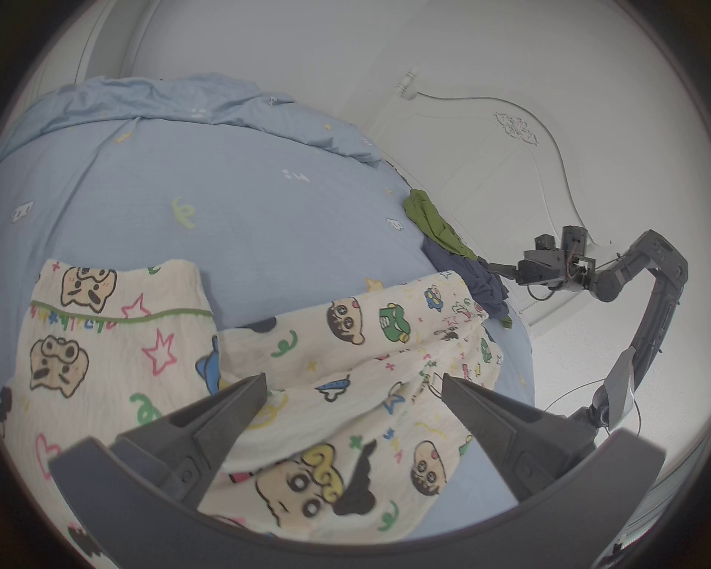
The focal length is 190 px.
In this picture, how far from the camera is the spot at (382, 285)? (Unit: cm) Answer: approx. 24.6 centimetres
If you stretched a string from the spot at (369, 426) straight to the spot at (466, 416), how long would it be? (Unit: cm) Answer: approx. 5.4 centimetres
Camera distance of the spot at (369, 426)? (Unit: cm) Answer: approx. 9.3 centimetres
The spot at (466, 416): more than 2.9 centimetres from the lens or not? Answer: yes
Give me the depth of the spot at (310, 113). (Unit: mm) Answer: approx. 476 millimetres
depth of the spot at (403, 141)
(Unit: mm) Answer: approx. 892 millimetres
